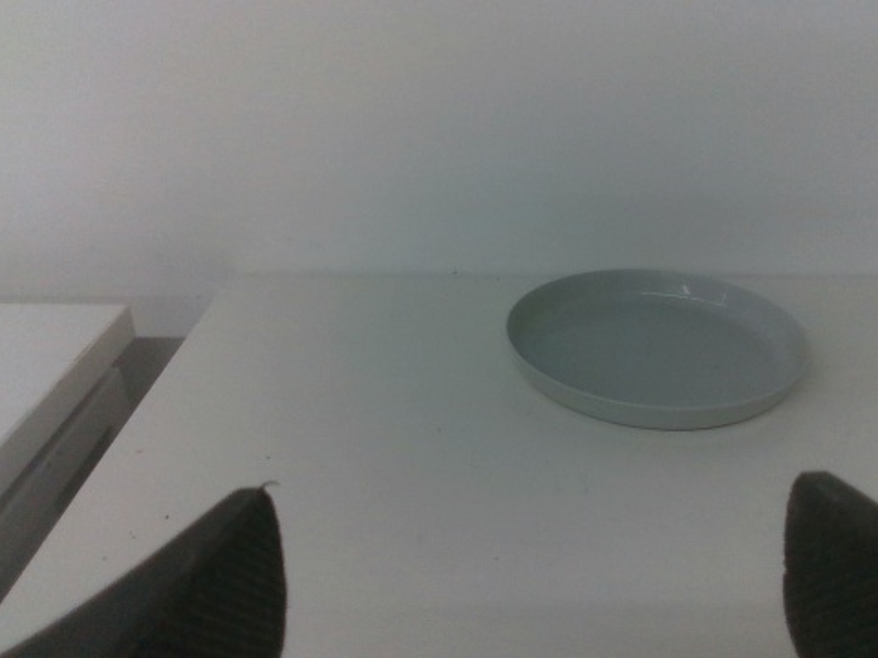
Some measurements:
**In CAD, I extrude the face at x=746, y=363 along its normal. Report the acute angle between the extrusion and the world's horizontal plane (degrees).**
89°

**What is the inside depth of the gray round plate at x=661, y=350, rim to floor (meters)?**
0.017 metres

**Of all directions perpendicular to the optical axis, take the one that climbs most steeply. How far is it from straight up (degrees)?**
27°

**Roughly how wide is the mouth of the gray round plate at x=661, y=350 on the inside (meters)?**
0.175 metres

